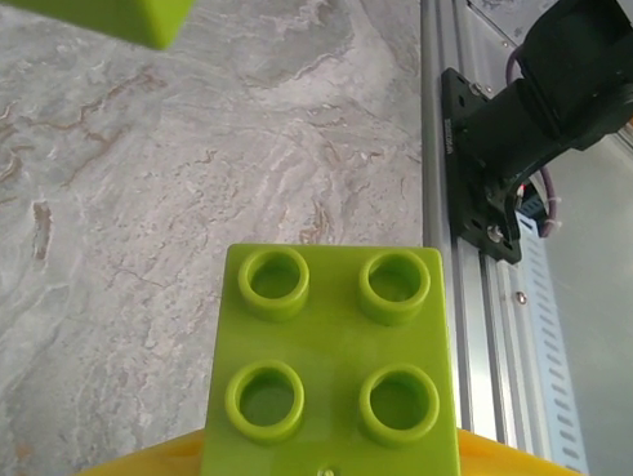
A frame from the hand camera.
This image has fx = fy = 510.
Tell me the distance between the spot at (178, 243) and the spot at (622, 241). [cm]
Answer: Straight line: 54.3cm.
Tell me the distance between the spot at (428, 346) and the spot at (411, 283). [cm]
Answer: Straight line: 1.0cm.
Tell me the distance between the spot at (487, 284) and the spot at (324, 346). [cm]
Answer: Straight line: 31.6cm.
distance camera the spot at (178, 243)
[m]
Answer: 0.218m or so.
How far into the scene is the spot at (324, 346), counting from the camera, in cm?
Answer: Roughly 6.6cm.
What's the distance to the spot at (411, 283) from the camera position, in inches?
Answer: 2.8in.
